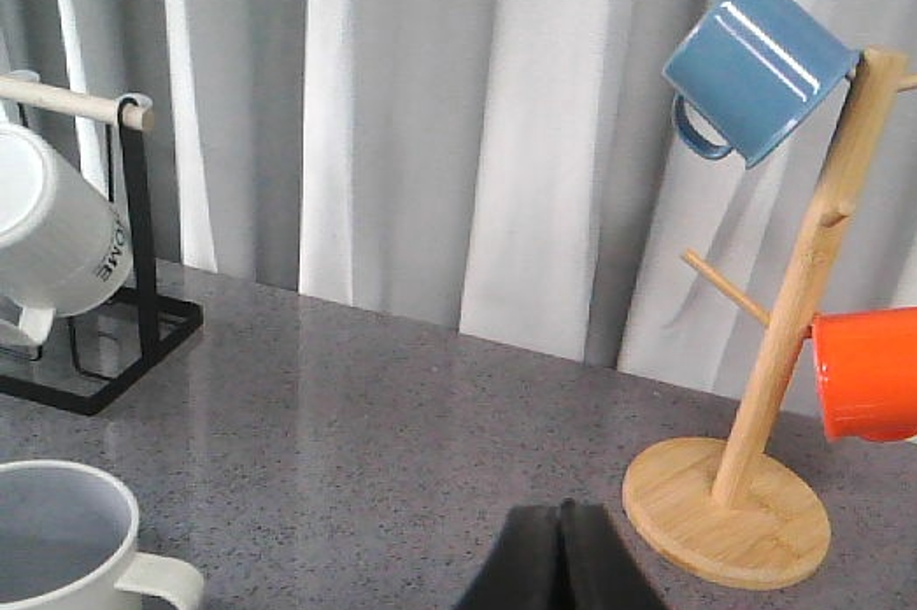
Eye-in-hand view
How far do you reckon the white mug located at 56,539 is from the black rack located at 162,319? [cm] ~28.2 cm
How much distance separates the camera from the black rack? [cm] ~62.6 cm
Not the length, the width: how wide is the cup located at 758,63? [cm] ~9.0 cm
